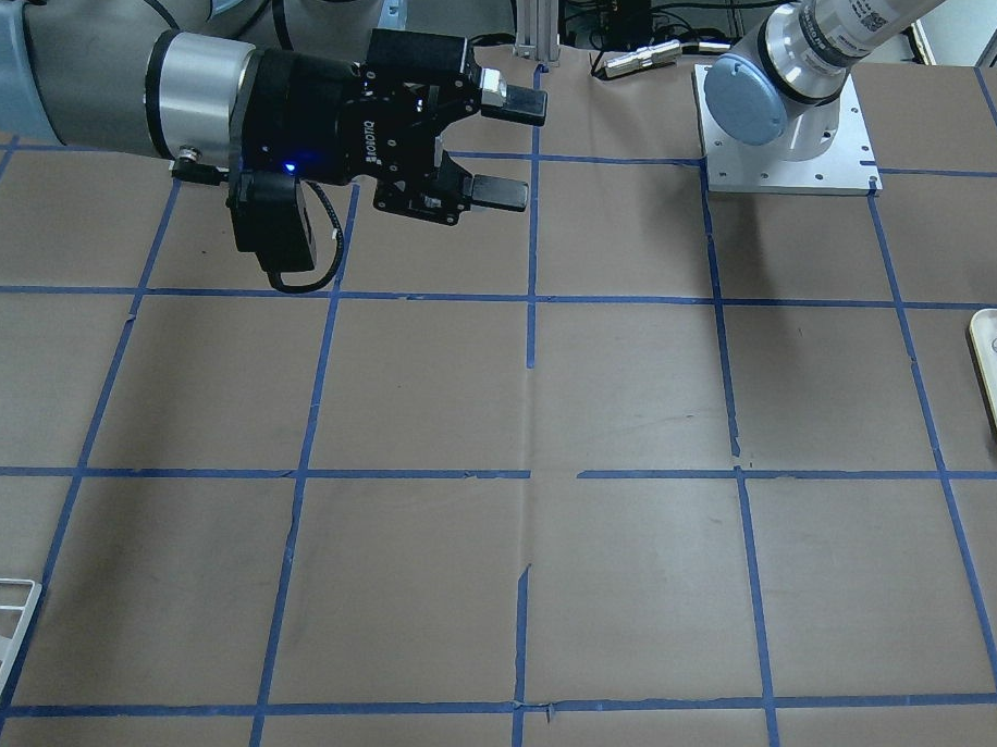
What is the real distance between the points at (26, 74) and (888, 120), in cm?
109.2
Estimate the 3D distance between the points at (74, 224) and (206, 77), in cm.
72.4
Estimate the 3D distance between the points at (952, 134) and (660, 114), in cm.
44.7
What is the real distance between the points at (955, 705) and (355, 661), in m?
0.593
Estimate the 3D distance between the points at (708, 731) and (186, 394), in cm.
68.0
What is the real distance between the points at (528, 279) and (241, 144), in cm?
57.3
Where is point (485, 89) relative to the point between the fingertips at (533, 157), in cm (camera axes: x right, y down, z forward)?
-2.3, -2.3, -5.8
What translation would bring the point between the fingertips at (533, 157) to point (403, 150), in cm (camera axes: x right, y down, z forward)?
-7.8, 0.4, -3.1
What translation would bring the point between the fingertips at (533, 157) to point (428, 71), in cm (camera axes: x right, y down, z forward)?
-5.2, -2.5, -8.0
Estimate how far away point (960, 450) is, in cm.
89.4
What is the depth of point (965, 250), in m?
1.041
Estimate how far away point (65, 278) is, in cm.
94.6
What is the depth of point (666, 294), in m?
0.983
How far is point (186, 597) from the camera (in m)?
0.770
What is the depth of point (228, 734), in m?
0.708
